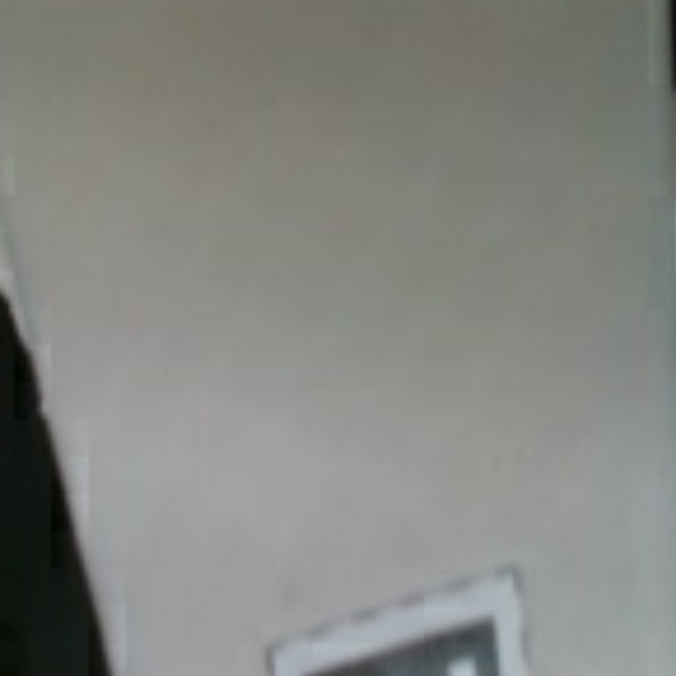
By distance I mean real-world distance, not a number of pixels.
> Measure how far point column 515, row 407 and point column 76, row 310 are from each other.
Estimated: 0.040 m.
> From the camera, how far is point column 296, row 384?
Its depth is about 0.068 m.
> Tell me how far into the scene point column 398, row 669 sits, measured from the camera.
The depth is 0.074 m.
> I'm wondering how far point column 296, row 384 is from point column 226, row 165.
It's about 0.013 m.
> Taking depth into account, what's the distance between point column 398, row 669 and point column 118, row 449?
Approximately 0.030 m.
